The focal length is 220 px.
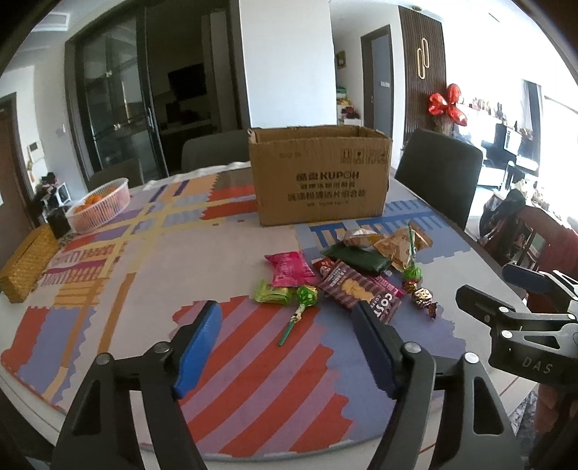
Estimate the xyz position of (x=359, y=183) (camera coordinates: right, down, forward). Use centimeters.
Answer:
(12.1, -10.4, 34.3)

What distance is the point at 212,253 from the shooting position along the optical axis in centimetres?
34.1

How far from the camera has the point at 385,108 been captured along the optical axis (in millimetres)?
2769

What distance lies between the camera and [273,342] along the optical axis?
215mm

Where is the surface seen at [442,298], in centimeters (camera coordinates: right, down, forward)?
(20.3, 6.8, 23.1)

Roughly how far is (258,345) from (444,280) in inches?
10.24

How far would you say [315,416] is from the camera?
14.9 centimetres

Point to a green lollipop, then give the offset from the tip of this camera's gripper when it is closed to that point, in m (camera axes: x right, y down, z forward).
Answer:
[303, 304], offset (0.020, 0.029, 0.107)

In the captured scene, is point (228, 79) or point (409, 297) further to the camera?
point (228, 79)

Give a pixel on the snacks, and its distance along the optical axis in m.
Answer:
(347,275), 0.242 m

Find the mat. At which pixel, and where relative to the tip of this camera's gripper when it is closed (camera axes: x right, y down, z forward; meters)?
(145, 260), offset (-0.252, -0.008, 0.208)

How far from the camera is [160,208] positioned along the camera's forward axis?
51.0 centimetres

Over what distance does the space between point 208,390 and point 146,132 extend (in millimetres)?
1821

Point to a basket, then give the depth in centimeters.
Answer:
(101, 204), 45.6 centimeters

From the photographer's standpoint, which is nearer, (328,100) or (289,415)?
(289,415)

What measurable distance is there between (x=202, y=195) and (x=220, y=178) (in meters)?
0.12

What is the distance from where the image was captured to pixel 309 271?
0.881 ft

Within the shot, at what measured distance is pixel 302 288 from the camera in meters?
0.24

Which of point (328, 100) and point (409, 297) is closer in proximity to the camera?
point (409, 297)

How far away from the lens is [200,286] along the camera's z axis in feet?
0.93

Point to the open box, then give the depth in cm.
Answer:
[320,174], 33.0 cm

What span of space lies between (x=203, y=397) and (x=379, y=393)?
0.537 ft
